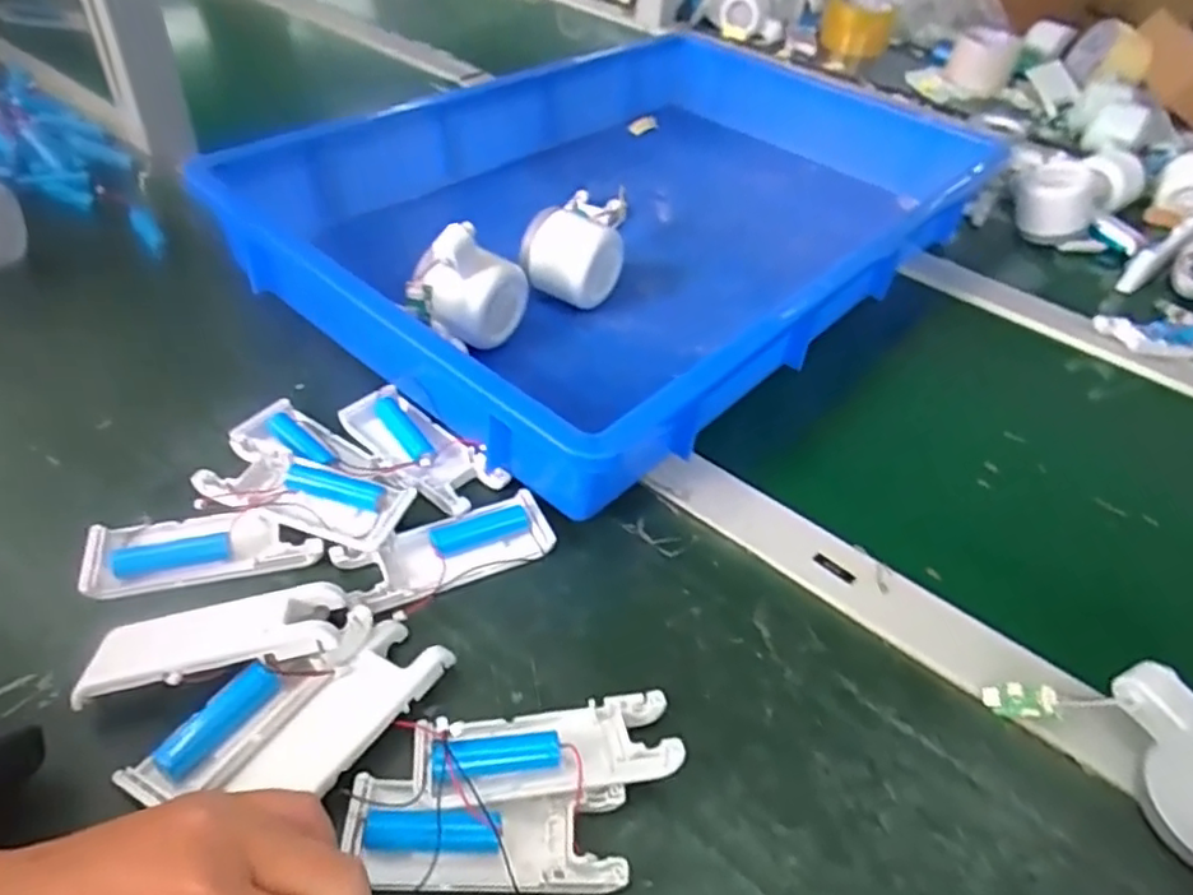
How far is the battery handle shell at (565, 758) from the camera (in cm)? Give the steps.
Endpoints: (415, 784), (684, 744)
Physical size ≈ 11.1 cm
Apparent size = √((684 − 415)² + (784 − 744)²) = 272 px
Focal length ≈ 770 px
Distance from the camera = focal length × physical size ÷ apparent size = 770 × 11.1 ÷ 272 = 31.4 cm
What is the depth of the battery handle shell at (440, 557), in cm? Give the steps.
Endpoints: (350, 596), (549, 524)
Physical size ≈ 10.7 cm
Apparent size = √((549 − 350)² + (596 − 524)²) = 212 px
Distance from the camera = focal length × physical size ÷ apparent size = 770 × 10.7 ÷ 212 = 38.9 cm
